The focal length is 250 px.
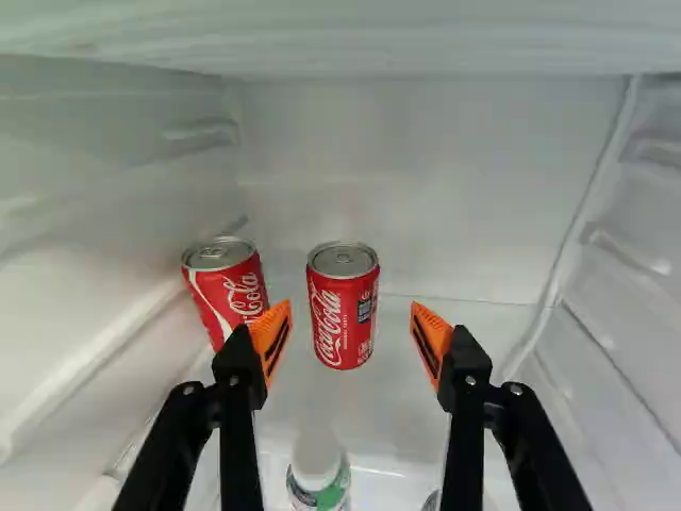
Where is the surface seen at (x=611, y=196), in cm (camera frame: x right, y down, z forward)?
(25.0, -6.9, 23.7)

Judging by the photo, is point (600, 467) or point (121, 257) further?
point (600, 467)

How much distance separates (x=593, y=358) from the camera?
25.1 centimetres

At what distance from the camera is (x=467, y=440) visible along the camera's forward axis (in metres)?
0.094

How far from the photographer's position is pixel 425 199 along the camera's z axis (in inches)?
10.68

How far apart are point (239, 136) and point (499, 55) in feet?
0.784

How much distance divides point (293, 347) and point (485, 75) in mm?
391

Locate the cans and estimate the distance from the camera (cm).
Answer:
(327, 325), 20.6 cm

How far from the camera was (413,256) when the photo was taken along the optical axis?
30.5cm

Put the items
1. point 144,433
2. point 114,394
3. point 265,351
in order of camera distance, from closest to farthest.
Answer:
point 265,351 → point 114,394 → point 144,433

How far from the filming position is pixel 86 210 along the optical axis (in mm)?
140

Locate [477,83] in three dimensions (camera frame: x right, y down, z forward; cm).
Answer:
(10.9, -16.0, 21.7)

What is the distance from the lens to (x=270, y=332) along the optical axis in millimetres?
150

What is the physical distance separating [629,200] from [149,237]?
15.93 inches

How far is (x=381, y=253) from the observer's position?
30.9 centimetres

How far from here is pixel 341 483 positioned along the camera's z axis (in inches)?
8.06

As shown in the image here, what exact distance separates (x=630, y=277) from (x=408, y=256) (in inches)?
7.93

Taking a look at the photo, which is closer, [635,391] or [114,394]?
[114,394]
